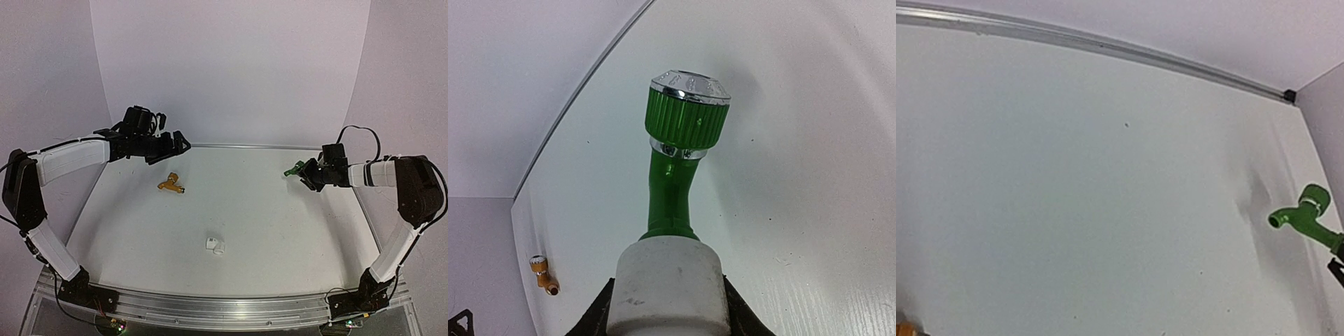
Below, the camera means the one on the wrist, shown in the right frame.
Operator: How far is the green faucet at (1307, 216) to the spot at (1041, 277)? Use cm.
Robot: A straight line from the green faucet at (1307, 216) to the spot at (1041, 277) would be 33.1 cm long.
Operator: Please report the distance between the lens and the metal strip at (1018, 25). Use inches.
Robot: The z-distance from the camera to the metal strip at (1018, 25) is 17.4 in.
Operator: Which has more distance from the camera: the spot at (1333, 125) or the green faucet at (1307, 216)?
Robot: Measured from the camera, the farther of the green faucet at (1307, 216) and the spot at (1333, 125) is the spot at (1333, 125).
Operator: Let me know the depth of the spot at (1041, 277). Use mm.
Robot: Measured from the camera, the spot at (1041, 277) is 326 mm away.
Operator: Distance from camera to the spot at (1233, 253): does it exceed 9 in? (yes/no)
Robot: Yes.
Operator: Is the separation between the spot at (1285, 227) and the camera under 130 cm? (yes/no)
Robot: Yes.
